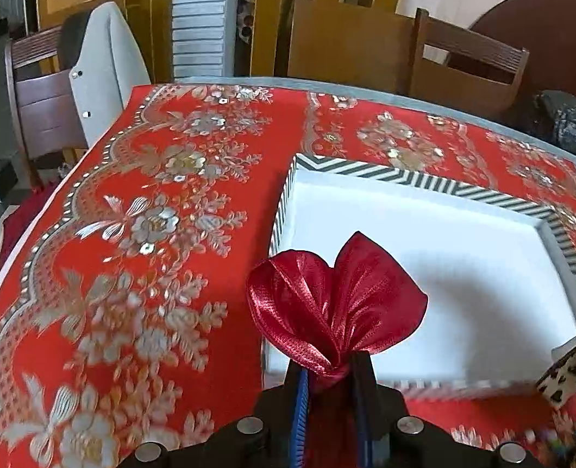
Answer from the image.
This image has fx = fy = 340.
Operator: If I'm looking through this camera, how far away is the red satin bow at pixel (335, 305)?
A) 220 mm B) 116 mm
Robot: B) 116 mm
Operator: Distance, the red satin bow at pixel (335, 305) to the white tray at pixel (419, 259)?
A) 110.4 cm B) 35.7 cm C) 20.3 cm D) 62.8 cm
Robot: C) 20.3 cm
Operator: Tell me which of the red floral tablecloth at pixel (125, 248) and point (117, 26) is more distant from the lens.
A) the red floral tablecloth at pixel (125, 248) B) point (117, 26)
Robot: B) point (117, 26)
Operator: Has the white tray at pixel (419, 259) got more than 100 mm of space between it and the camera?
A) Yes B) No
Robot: A) Yes
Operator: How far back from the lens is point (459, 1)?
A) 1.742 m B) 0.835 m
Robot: B) 0.835 m
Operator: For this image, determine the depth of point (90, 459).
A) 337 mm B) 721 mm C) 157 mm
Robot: C) 157 mm
